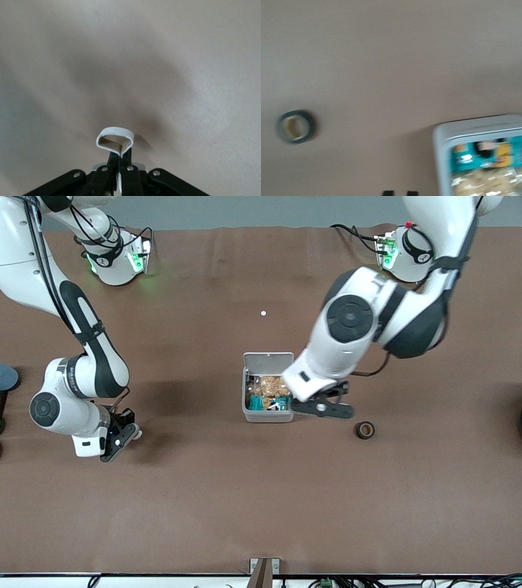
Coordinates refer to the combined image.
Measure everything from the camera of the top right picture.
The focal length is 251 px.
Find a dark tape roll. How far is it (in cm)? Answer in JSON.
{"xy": [296, 127], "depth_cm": 40.8}
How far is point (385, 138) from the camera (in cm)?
41.4
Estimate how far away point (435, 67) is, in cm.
39.3
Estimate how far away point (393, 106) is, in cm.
40.4
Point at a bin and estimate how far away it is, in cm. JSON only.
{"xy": [442, 159], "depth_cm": 30.0}
